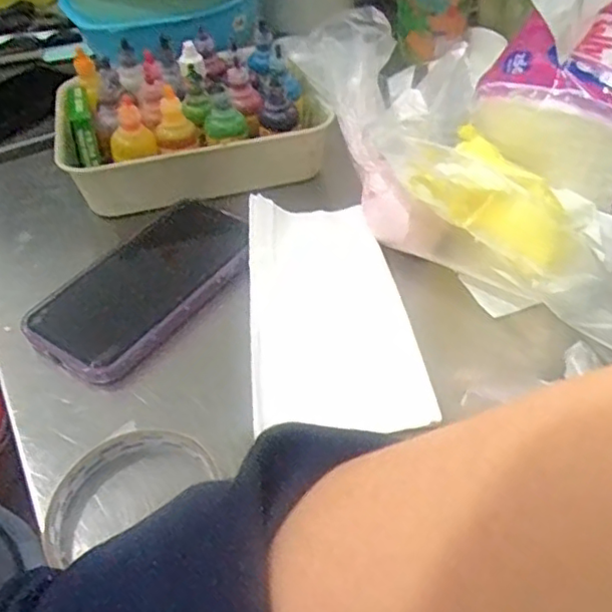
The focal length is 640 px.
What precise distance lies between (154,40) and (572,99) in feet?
1.024

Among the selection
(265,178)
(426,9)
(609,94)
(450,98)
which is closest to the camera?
(609,94)

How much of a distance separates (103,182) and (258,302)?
15.0 cm

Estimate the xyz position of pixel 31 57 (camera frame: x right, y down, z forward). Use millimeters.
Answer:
(-279, -253, 656)

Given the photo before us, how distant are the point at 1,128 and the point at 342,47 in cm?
39.2

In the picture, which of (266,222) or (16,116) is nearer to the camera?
(266,222)

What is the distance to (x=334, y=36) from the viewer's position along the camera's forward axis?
1.478 feet

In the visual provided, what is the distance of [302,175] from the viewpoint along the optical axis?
1.630 feet

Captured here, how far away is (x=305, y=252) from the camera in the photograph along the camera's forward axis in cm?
45.1

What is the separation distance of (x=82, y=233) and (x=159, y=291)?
0.096m

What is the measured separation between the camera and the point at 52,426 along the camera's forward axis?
1.166ft

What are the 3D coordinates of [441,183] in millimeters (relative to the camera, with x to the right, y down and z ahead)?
(73, -66, 347)

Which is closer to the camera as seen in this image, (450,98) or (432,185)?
(432,185)

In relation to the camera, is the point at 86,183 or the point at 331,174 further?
the point at 331,174

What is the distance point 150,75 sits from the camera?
478 mm

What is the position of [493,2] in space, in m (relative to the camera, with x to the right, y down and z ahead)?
(0.183, -0.298, 0.632)

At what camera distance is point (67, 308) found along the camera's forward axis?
40.9cm

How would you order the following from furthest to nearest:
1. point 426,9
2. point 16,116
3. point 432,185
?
1. point 16,116
2. point 426,9
3. point 432,185

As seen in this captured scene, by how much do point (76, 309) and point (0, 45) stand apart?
0.387 metres

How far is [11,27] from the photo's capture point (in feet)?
2.162

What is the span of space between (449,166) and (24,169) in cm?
35.7

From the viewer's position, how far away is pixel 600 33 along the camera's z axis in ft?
1.504

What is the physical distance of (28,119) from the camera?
708mm
